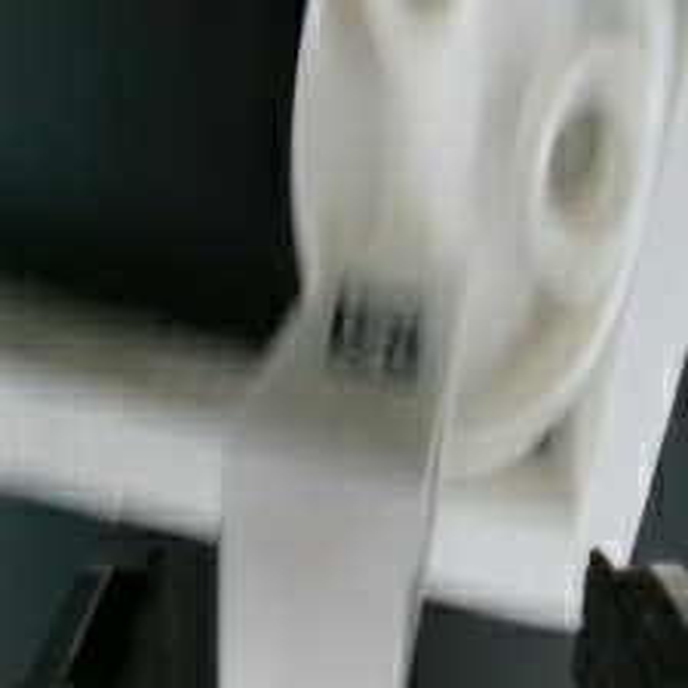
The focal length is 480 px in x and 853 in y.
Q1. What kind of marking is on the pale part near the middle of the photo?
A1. It has a small, blurry black-and-white square marking that looks like a printed code.

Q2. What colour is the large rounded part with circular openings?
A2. It is white or off-white.

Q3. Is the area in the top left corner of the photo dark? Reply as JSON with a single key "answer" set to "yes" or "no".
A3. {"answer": "yes"}

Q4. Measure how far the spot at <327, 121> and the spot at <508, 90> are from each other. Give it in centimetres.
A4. Roughly 5.5 cm.

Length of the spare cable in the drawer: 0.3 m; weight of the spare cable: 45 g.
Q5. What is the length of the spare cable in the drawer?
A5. 0.3 m

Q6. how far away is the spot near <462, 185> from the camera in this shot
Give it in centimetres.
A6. That's 15.5 cm.

